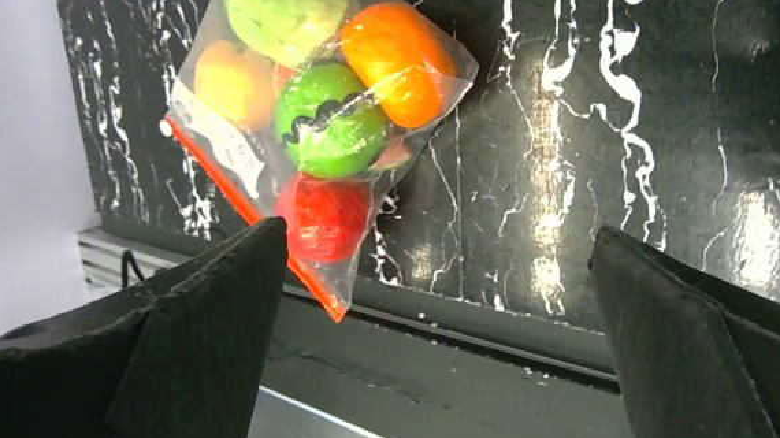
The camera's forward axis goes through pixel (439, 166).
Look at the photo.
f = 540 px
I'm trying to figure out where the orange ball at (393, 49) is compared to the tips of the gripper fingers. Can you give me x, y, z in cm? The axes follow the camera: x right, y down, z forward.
(-2.7, -9.2, 18.4)
